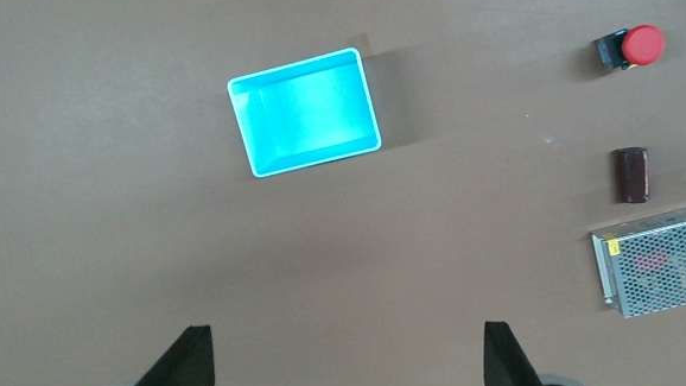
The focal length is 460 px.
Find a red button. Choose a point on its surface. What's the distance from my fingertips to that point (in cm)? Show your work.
Where the fingertips would meet: at (351, 334), depth ≈ 16.4 cm
Red button: at (643, 42), depth ≈ 44.4 cm
Ahead = object depth - fingertip depth = 44.4 - 16.4 = 28.0 cm
Right of the fingertips ≈ 26.7 cm
Down from the fingertips ≈ -17.8 cm
Total distance = sqrt(ahead^2 + right^2 + down^2) = sqrt(28.0^2 + 26.7^2 + (-17.8)^2) = 42.6 cm
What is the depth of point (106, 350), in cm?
62.8
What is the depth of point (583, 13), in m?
0.515
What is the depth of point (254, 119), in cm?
52.5
